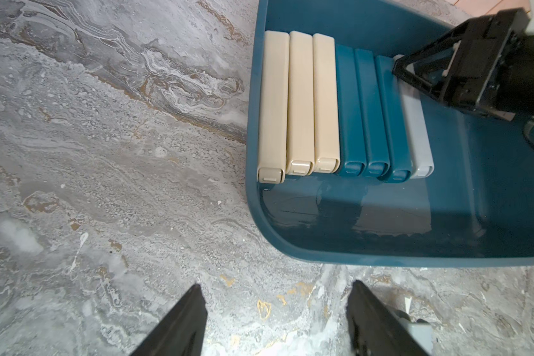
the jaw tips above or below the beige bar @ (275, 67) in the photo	below
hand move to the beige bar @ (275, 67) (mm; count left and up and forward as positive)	[3, 75, 162]
